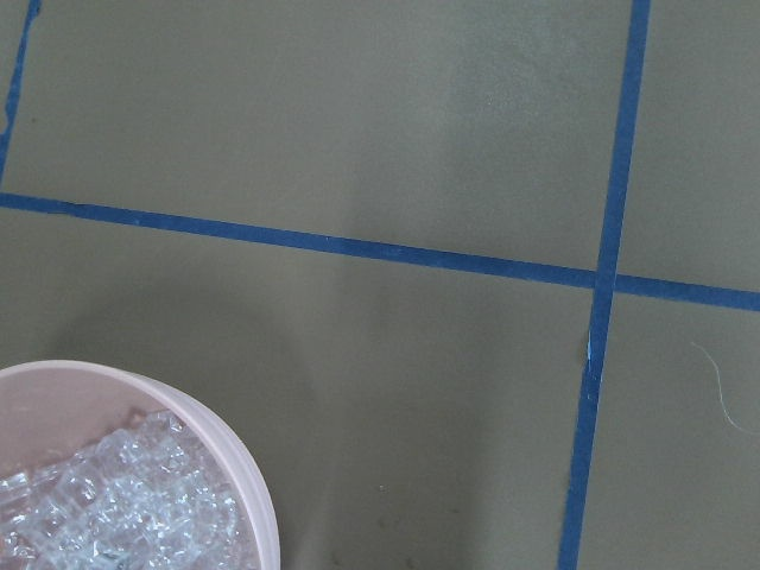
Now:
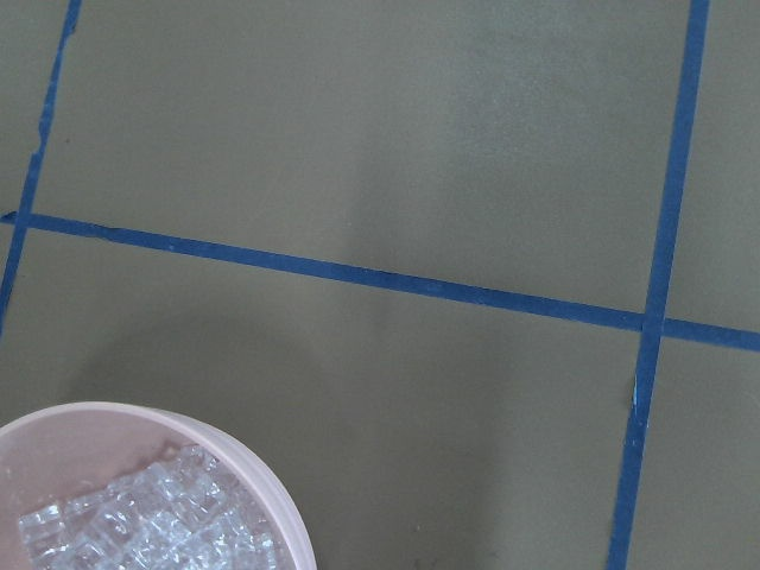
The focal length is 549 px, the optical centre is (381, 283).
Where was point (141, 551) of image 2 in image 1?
[105, 512]
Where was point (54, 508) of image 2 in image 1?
[22, 476]
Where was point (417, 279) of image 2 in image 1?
[377, 245]
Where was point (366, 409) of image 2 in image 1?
[329, 372]
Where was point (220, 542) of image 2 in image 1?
[182, 500]
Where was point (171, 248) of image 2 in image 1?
[137, 222]
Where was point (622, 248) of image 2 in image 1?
[574, 208]
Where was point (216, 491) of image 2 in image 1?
[180, 453]
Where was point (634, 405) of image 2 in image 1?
[589, 360]
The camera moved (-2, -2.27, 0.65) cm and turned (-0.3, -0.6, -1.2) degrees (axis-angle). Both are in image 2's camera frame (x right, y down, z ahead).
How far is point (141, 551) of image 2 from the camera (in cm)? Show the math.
In image 1: (105, 512)
Lens distortion: small
Corrected for the turn = (105, 512) rotated by (0.3, 0.6, 1.2) degrees = (108, 502)
Disparity in y = 502 - 551 = -49 px
Pixels from centre = 502 - 283 = 219 px
Depth = (focal length × move down - pixels from centre × move ahead) / disparity = (549 × (-2.27) - 219 × 0.65) / (-49) = (-1246.23 - 142.35) / (-49) = -1388.58 / (-49) = 28.3 cm
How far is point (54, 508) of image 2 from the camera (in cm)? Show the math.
In image 1: (22, 476)
Lens distortion: small
Corrected for the turn = (22, 476) rotated by (0.3, 0.6, 1.2) degrees = (27, 464)
Disparity in y = 464 - 508 = -44 px
Pixels from centre = 464 - 283 = 181 px
Depth = (focal length × move down - pixels from centre × move ahead) / disparity = (549 × (-2.27) - 181 × 0.65) / (-44) = (-1246.23 - 117.65) / (-44) = -1363.88 / (-44) = 31.0 cm
